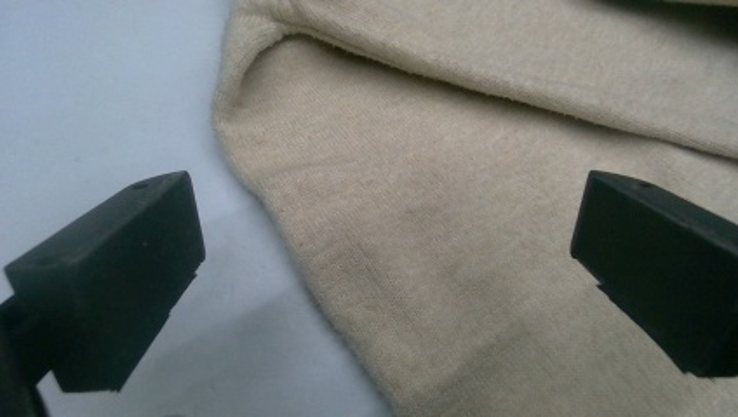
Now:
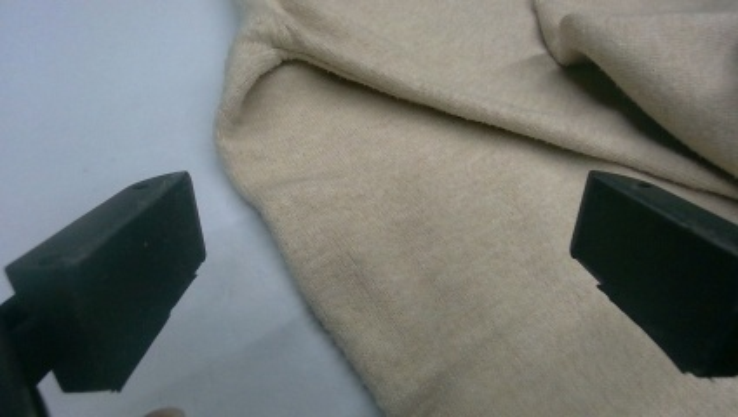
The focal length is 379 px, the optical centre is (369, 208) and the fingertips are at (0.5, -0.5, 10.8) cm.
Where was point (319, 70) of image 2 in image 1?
[324, 45]
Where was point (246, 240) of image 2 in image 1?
[247, 232]
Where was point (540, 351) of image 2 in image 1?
[574, 352]
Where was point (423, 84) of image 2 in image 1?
[438, 56]
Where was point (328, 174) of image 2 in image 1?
[335, 158]
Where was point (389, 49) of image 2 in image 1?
[399, 19]
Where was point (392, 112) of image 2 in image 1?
[404, 88]
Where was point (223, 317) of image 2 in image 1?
[225, 316]
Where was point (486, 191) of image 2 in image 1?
[509, 174]
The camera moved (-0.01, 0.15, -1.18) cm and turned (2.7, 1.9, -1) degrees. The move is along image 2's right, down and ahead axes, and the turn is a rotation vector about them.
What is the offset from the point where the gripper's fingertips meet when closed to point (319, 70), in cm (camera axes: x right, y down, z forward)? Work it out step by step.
Same point in image 1: (324, 45)
Lens distortion: small
Without the rotation = (324, 45) rotated by (-2.7, -1.9, 1) degrees = (315, 64)
Parallax in y = 64 - 70 = -6 px, too small to triangulate
Depth ~ 17.1 cm
Right of the camera = (x - centre x) * depth / focal length = (319 - 369) * 17.1 / 379 = -2.3 cm
Down from the camera = (y - centre y) * depth / focal length = (70 - 208) * 17.1 / 379 = -6.2 cm
Offset = (right, down, depth) - fingertips = (-2.3, -6.2, 17.1) - (0.5, -0.5, 10.8) = (-2.8, -5.7, 6.3) cm
Between the fingers? no
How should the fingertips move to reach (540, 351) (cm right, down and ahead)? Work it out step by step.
Same point in image 1: (574, 352)
Lens distortion: small
Without the rotation = (574, 352) rotated by (-2.7, -1.9, 1) degrees = (559, 374)
Parallax in y = 374 - 351 = 23 px
Pixels from centre = 374 - 208 = 166 px
Depth = (focal length * move down - pixels from centre * move ahead) / parallax = (379 * 0.15 - 166 * (-1.18)) / 23 = (56.85 - (-195.88)) / 23 = 252.73 / 23 = 11.0 cm
Right of the camera = (x - centre x) * depth / focal length = (540 - 369) * 11.0 / 379 = 5.0 cm
Down from the camera = (y - centre y) * depth / focal length = (351 - 208) * 11.0 / 379 = 4.2 cm
Offset = (right, down, depth) - fingertips = (5.0, 4.2, 11.0) - (0.5, -0.5, 10.8) = (4.5, 4.7, 0.2) cm
Between the fingers? no
